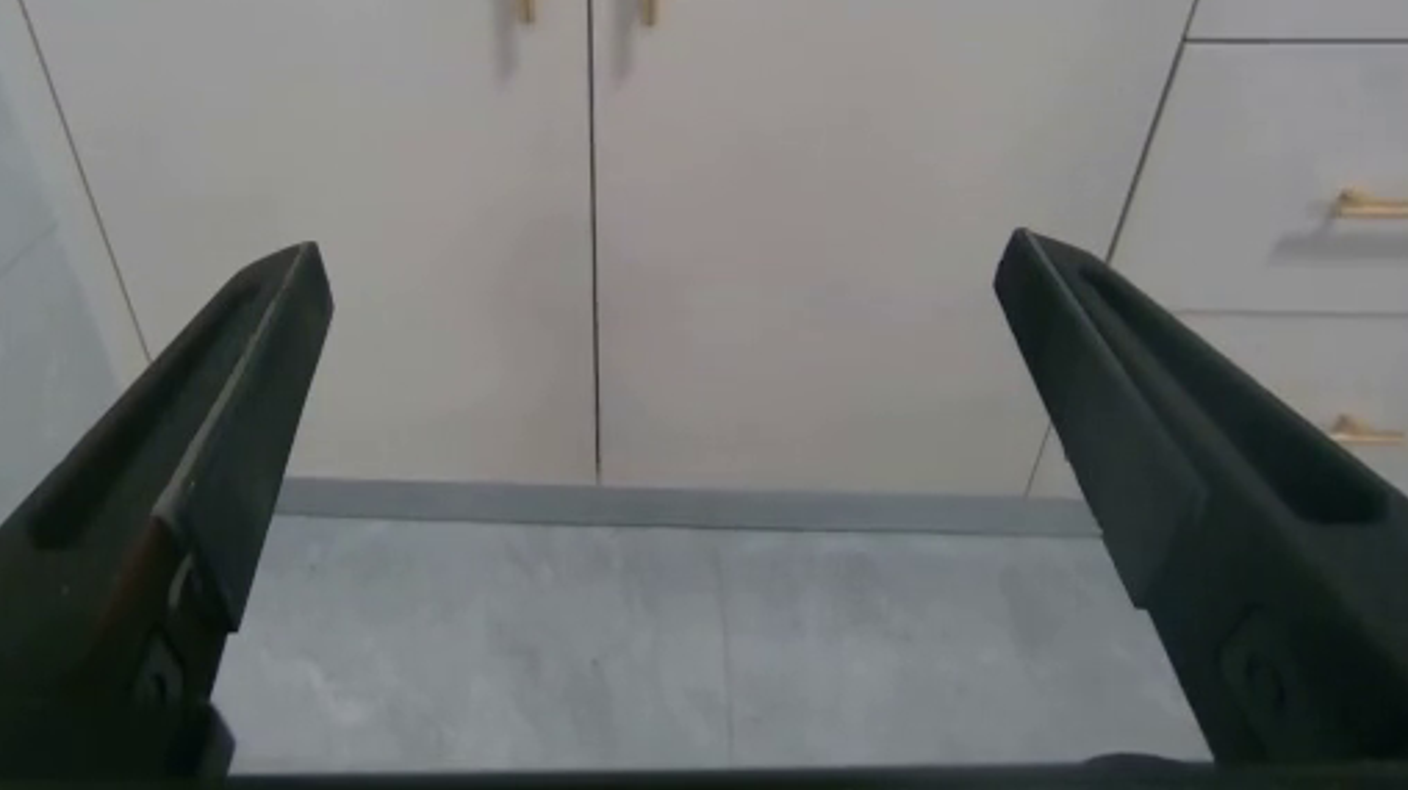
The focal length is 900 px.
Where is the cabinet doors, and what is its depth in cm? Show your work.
Pixel: (830, 159)
Edge pixels: (598, 134), (1139, 146)
Apparent size = √((1139 - 598)² + (146 - 134)²) = 541 px
True size ≈ 40.9 cm
Distance from the camera = focal length × true size / apparent size = 900 × 40.9 / 541 = 68.0 cm
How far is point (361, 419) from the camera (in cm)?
85.3
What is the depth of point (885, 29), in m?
0.630
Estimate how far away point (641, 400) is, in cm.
83.7
